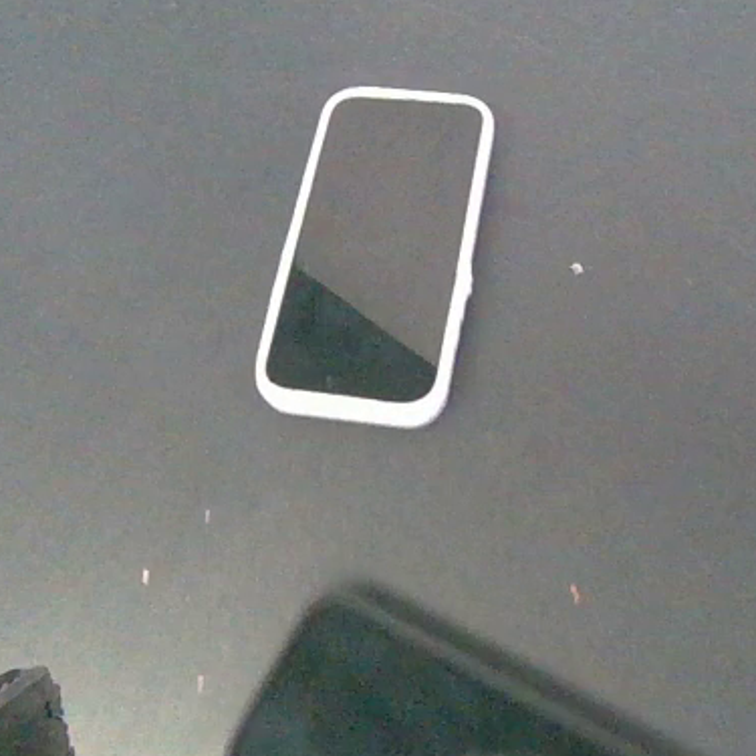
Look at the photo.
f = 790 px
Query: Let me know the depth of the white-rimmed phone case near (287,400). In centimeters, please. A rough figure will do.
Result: I'd estimate 31 cm.
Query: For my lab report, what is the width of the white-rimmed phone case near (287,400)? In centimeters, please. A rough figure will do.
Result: The white-rimmed phone case near (287,400): about 8 cm.
